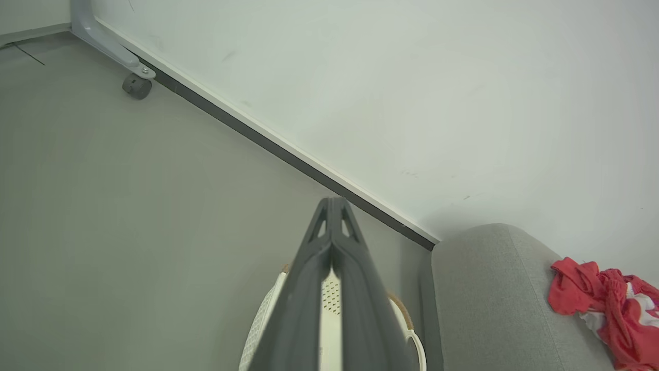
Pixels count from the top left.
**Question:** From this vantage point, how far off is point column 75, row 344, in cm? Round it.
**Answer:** Maybe 31 centimeters.

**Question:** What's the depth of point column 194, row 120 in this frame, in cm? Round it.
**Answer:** 67 centimeters from the camera.

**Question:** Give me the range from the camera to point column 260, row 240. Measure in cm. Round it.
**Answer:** Close to 58 centimeters.

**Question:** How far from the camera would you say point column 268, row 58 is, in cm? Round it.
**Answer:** 59 centimeters or so.

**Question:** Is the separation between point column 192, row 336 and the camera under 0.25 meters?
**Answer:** no

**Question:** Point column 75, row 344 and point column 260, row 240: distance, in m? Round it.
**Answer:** roughly 0.34 meters

